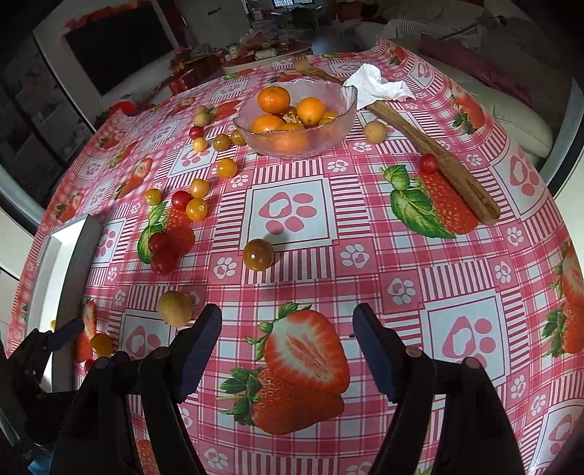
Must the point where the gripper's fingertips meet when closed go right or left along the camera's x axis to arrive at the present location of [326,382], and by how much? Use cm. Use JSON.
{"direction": "right", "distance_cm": 2.3}

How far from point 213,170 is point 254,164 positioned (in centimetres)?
5.2

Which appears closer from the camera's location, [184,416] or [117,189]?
[184,416]

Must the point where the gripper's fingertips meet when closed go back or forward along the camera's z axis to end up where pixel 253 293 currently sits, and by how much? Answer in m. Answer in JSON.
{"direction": "forward", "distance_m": 0.028}

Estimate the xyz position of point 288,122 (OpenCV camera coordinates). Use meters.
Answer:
(0.002, -0.124, 0.195)

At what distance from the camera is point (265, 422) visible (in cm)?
11.1

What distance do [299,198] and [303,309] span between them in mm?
95

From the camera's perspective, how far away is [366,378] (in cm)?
11.3

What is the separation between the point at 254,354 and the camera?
13.6 centimetres

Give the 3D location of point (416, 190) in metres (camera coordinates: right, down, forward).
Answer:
(0.112, -0.051, 0.165)

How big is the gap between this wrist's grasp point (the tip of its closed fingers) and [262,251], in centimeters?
4.5

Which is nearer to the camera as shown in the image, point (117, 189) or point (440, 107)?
point (440, 107)

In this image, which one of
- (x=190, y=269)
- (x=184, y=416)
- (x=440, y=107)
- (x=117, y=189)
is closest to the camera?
(x=184, y=416)

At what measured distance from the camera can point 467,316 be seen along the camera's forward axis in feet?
0.369

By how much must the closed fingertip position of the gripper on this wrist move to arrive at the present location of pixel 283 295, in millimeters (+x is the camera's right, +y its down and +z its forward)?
(-3, -5, 22)

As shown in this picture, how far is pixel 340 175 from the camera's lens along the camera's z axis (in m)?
0.190

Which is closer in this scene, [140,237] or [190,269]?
[190,269]

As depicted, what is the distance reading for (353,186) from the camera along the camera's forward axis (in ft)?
0.594

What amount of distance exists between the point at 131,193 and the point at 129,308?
0.188 m

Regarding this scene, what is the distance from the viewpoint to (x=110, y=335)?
165 millimetres

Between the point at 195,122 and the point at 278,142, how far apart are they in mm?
213

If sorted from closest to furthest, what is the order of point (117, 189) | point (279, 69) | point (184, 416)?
point (184, 416)
point (117, 189)
point (279, 69)

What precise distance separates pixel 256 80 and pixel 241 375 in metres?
0.510

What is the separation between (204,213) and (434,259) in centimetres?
19.5

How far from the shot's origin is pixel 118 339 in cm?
16.1

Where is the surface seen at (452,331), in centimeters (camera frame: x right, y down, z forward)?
(11.0, 5.4, 11.1)

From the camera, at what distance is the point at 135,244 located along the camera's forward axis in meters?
0.213
